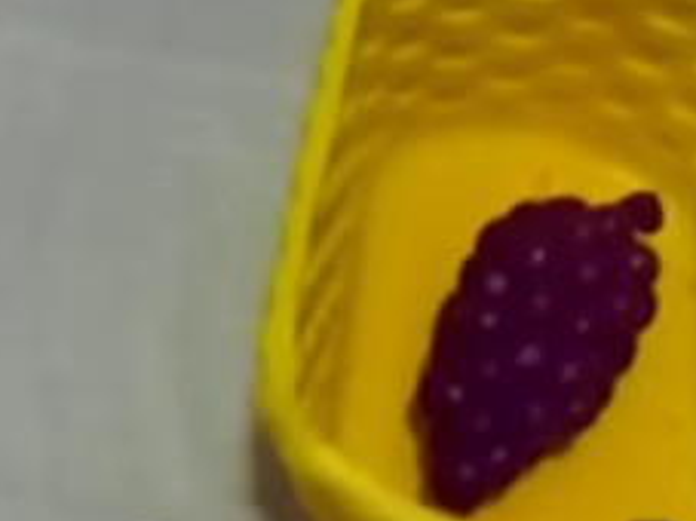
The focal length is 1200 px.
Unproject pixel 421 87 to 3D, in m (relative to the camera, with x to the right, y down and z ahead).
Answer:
(0.025, -0.059, 0.404)

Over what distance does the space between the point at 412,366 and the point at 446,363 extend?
3.0 centimetres

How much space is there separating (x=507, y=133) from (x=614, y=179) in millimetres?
43

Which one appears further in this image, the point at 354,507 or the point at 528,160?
the point at 528,160

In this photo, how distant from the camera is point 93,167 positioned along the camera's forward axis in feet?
1.358

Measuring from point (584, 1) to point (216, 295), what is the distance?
15.5 cm

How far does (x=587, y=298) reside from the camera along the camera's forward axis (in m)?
0.346

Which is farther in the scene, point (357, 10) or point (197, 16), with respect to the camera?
point (197, 16)

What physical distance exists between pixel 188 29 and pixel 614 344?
0.209 meters

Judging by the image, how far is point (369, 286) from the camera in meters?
0.393

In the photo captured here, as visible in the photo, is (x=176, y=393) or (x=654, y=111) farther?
(x=654, y=111)

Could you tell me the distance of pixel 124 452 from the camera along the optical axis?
0.360 metres

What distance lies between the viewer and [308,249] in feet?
0.911

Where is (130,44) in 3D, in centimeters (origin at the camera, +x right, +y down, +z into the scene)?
(-8.3, -8.2, 44.5)

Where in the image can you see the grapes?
(538, 344)

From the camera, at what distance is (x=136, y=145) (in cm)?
42.0

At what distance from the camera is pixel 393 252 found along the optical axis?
0.400m

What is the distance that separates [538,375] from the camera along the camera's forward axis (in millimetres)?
341
